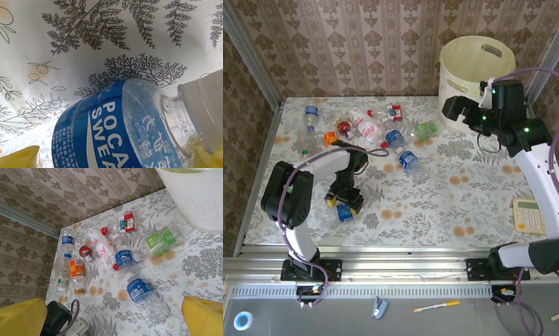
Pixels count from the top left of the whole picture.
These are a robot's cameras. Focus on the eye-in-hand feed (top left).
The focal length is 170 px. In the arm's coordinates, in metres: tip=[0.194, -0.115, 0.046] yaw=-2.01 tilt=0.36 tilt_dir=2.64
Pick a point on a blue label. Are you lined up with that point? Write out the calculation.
Blue label: pixel (118, 144)
Spot straight below the gripper: (114, 98)
Offset right in the image ≈ 0.001 m
Offset up in the image ≈ 0.026 m, after correcting for the viewing angle (in raw pixels, the point is below the landing spot)
Image right, in the arm's axes = (cos(yaw), sin(yaw)) = (cos(-2.01), sin(-2.01)) = (-0.425, -0.905)
Image up, in the arm's axes = (-sin(yaw), cos(yaw)) = (0.905, -0.425)
Move = offset right × image right + offset up × image up = 0.001 × (-0.425, -0.905) + 0.026 × (0.905, -0.425) = (0.023, -0.012) m
Goal = tip + move = (0.194, -0.115) + (0.023, -0.012) = (0.217, -0.127) m
Length of the move = √(0.023² + (-0.012)²) = 0.026 m
Lined up (within 0.02 m)? 0.026 ≥ 0.02, so no
